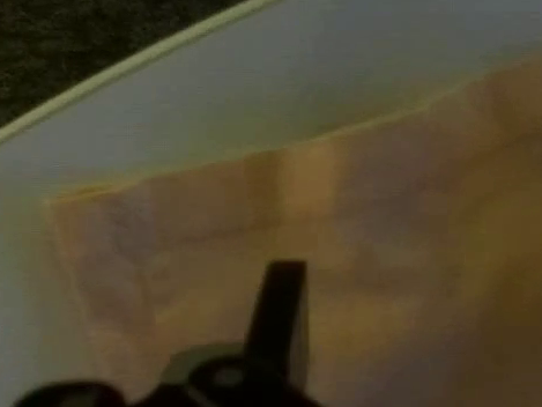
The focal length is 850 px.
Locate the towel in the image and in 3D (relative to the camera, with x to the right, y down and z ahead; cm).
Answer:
(513, 216), at (6.9, 0.4, 23.6)

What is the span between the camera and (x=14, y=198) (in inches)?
9.34

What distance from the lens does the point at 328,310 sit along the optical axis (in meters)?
0.241

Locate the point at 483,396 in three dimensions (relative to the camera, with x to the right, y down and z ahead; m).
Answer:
(0.064, 0.058, 0.250)

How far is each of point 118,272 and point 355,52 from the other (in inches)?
3.46

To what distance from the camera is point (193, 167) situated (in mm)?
233

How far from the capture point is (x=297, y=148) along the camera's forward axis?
0.230m

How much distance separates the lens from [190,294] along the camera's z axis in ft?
0.786

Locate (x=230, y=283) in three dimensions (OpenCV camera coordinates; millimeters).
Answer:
(-11, 22, 239)

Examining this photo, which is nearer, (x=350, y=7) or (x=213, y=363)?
(x=213, y=363)

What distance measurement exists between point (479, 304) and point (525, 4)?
87 mm

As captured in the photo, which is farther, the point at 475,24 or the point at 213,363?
the point at 475,24

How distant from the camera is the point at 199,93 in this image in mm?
231

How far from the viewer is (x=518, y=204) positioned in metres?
0.235

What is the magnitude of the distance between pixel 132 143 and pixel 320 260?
0.060 meters

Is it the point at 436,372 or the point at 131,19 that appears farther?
the point at 131,19

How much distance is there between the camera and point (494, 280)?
0.241 meters

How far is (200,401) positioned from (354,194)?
12.8 centimetres
